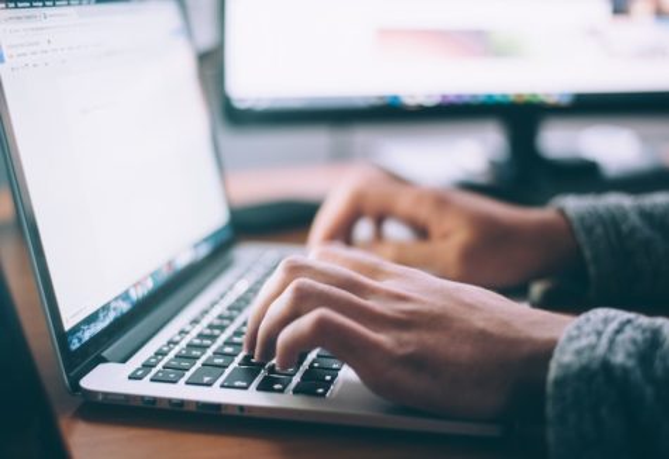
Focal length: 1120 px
> Kindly provide the distance between the laptop hinge at 165,310 and the laptop keyboard at 227,358. Report lengths in inches. A rough figure will do.
roughly 4in
> What's the length of the vector from the surface at 254,40 to the surface at 200,340? Report lengths in inches. A rough figure will do.
roughly 15in
> Please tell me the depth of the laptop hinge at 165,310 as seen from the camera. Report lengths in inches. A rough figure will do.
roughly 29in
> What's the camera depth reading for the laptop keyboard at 227,358? Report lengths in inches. A rough figure will do.
roughly 26in
> I wonder if the surface at 57,294 is further away from the camera than the surface at 254,40.
no
